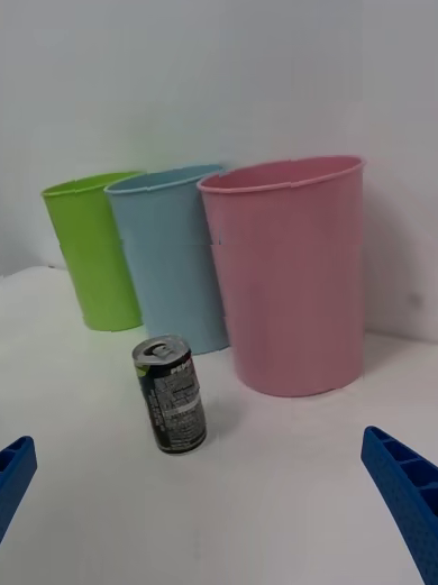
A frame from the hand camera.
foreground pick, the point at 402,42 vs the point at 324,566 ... the point at 324,566
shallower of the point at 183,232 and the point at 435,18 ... the point at 435,18
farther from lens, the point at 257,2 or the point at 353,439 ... the point at 257,2
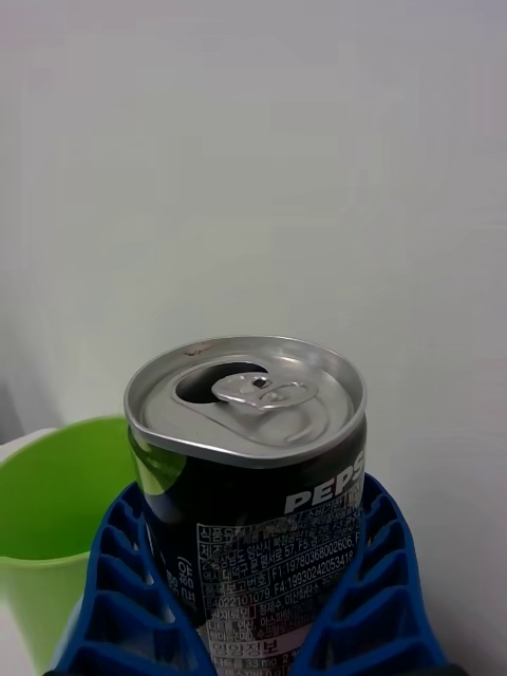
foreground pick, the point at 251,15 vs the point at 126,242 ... the point at 251,15
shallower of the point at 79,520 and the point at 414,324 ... the point at 414,324
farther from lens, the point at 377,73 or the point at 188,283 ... the point at 188,283
